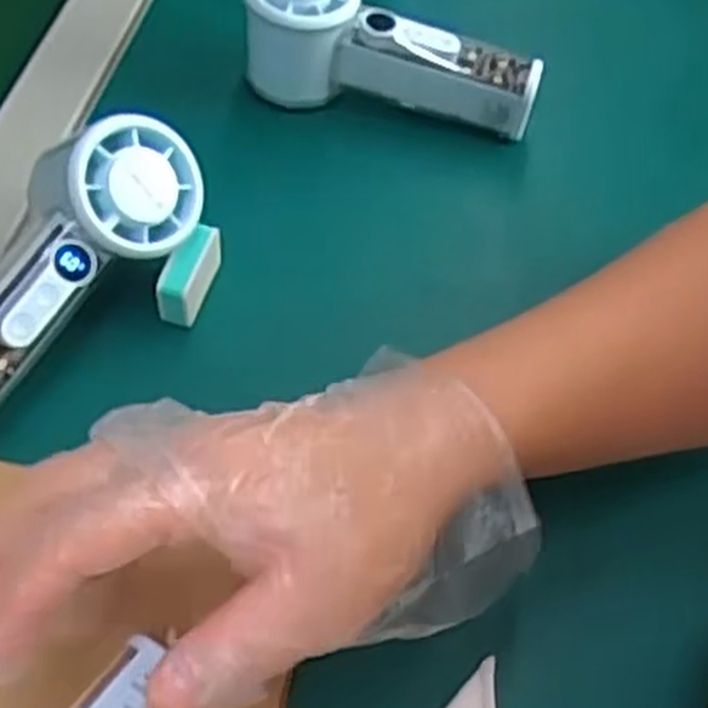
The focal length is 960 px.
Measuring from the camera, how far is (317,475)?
271 mm

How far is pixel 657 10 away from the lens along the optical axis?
0.61 meters

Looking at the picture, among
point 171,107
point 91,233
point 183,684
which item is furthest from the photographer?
point 171,107

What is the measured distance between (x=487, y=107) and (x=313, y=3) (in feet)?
0.32

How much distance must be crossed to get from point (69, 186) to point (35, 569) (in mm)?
180

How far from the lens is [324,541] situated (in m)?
0.26

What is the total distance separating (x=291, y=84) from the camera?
0.50m

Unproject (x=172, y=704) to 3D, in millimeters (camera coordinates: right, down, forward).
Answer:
(-48, 94, 256)

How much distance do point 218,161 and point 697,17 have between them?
32.5 centimetres

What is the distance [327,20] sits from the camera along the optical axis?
46.2 cm

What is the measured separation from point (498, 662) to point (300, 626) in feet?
0.39

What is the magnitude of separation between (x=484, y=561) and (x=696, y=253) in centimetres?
15.3

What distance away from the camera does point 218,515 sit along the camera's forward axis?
0.26m

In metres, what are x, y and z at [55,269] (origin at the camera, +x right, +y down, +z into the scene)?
(-0.117, -0.033, 0.388)

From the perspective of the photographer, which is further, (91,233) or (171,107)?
(171,107)

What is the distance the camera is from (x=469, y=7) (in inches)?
23.45

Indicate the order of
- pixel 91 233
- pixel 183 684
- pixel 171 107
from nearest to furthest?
pixel 183 684, pixel 91 233, pixel 171 107

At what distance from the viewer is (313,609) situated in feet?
0.86

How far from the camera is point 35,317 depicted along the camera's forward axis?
0.39 metres

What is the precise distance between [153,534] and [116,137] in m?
0.19

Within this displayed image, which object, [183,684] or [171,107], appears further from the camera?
[171,107]

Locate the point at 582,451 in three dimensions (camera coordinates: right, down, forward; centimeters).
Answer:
(8.5, 3.6, 34.8)

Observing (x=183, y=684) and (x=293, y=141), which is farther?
(x=293, y=141)
